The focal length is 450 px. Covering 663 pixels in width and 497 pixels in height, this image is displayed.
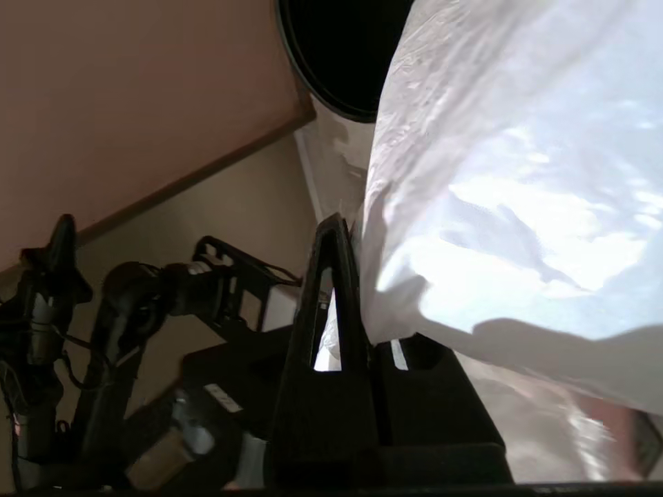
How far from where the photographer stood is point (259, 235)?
1.17m

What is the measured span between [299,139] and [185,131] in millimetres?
369

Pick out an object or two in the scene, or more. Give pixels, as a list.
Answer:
- new bag (565, 193)

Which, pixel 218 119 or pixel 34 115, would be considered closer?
pixel 34 115

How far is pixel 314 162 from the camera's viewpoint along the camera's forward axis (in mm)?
1154

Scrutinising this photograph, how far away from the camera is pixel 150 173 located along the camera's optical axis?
81.8 cm

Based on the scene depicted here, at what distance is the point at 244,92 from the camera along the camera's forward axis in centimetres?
92.1

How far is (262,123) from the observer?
97.4cm

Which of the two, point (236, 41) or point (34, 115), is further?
point (236, 41)

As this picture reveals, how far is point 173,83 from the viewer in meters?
0.81

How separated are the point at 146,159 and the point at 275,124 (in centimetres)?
31.2

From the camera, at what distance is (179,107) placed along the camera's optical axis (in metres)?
0.82

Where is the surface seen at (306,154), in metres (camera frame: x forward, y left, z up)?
(1.161, 0.065, 0.246)

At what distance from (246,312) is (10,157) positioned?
0.43m

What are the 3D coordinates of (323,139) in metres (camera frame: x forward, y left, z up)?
(1.077, 0.020, 0.263)

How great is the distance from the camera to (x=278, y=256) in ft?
4.08

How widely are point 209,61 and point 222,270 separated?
41.0 cm
